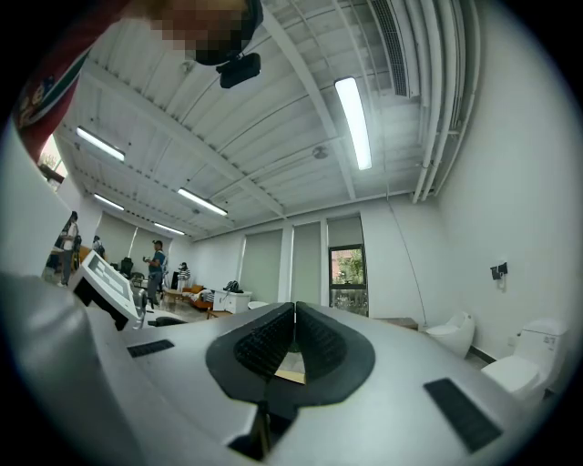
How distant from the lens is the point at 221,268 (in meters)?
4.62

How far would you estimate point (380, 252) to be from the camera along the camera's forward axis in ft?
8.00

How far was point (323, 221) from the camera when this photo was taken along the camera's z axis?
337.9cm

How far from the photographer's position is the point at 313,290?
10.046 ft

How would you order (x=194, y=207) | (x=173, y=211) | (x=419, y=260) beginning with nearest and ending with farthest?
(x=419, y=260) < (x=194, y=207) < (x=173, y=211)

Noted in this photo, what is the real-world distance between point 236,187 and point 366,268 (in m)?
3.28

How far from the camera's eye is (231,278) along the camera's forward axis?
4228 mm

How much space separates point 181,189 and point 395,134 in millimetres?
3993

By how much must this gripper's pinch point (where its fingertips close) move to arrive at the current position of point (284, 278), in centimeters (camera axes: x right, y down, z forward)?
(-22.3, 106.0, 329.3)

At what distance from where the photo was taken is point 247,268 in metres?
4.23

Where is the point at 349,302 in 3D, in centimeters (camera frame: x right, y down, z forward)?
(120.0, 147.3, 266.7)

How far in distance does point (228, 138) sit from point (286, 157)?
982 millimetres

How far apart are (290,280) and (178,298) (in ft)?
14.56

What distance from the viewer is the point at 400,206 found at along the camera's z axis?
2.46 meters

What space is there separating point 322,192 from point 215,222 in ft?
12.97

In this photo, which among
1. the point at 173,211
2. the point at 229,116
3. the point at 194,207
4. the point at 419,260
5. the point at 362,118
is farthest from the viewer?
the point at 173,211

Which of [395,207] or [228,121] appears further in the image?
[395,207]

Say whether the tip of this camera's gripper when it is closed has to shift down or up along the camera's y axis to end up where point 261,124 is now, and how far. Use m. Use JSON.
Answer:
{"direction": "up", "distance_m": 1.593}

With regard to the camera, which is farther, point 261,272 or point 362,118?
point 261,272

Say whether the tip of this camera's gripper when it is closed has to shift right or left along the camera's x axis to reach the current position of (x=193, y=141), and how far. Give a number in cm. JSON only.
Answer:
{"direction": "left", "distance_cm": 156.2}

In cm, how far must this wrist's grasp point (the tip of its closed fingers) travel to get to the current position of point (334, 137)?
201.1

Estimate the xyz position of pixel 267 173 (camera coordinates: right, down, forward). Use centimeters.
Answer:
(-51.5, -119.8, 252.6)

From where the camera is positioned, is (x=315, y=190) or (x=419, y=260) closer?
(x=419, y=260)

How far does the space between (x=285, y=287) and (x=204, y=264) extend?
423.9 cm

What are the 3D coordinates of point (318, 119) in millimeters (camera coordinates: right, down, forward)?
(328, -1530, 1496)

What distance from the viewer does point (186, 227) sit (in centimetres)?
483.8

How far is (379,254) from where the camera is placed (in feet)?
8.00
